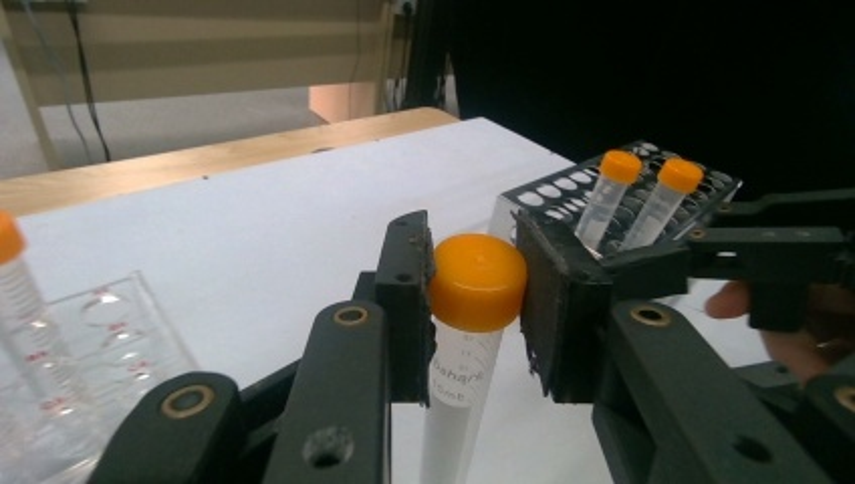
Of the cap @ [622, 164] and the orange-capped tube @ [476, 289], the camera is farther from the cap.
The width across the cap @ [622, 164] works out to 21 millimeters.
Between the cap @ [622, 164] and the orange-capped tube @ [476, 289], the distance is 189 millimeters.
